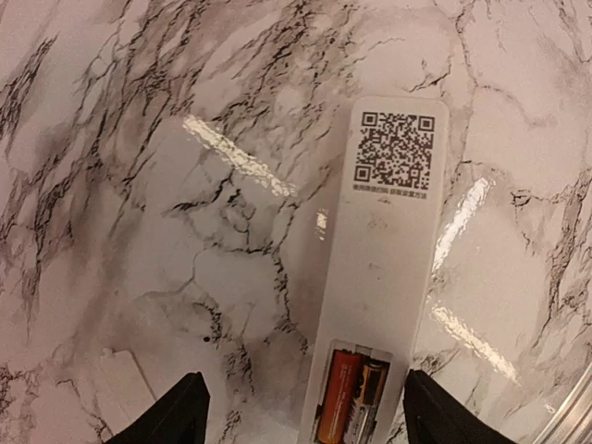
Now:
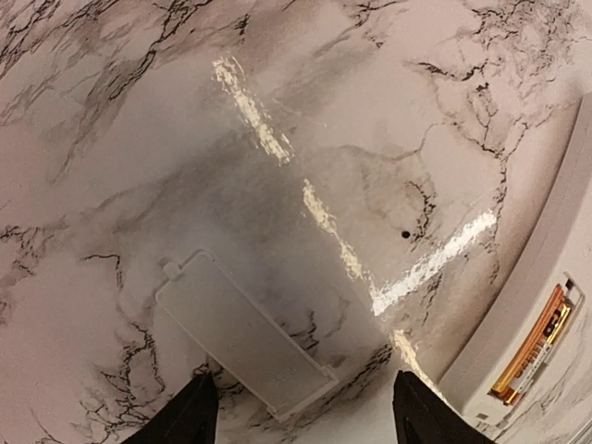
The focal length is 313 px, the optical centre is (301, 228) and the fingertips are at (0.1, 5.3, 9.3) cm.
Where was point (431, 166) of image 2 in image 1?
[206, 286]
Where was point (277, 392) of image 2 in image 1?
out of view
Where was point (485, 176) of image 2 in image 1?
[258, 274]
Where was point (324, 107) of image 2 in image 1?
[126, 272]
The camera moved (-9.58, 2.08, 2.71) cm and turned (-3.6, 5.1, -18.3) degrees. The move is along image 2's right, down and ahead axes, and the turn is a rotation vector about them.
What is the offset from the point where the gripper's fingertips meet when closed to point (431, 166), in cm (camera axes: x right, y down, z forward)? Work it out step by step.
In image 1: (206, 286)
Lens distortion: small
Corrected for the turn = (206, 286) rotated by (3.6, -5.1, 18.3) degrees = (165, 230)
Shift in x = 165 - 431 = -266 px
Pixels from centre = 165 - 301 = -136 px
Depth = (focal length × move right - pixels from centre × move ahead) / shift = (313 × (-9.58) - (-136) × 2.71) / (-266) = (-2998.54 - (-368.56)) / (-266) = -2629.98 / (-266) = 9.9 cm
Right of the camera ≈ 4.4 cm
Down from the camera ≈ -2.1 cm
From the fingertips = (right, down, depth) - fingertips = (4.4, -2.1, 9.9) - (0.1, 5.3, 9.3) = (4.3, -7.4, 0.6) cm
Would the fingertips close on that exact spot? no
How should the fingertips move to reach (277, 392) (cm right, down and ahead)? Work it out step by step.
In image 1: out of view, so can't triangulate
Estimated depth ≈ 9.8 cm
Right of the camera ≈ -0.8 cm
Down from the camera ≈ 5.7 cm
From the fingertips = (right, down, depth) - fingertips = (-0.8, 5.7, 9.8) - (0.1, 5.3, 9.3) = (-0.9, 0.4, 0.5) cm
Would the fingertips close on that exact spot? yes
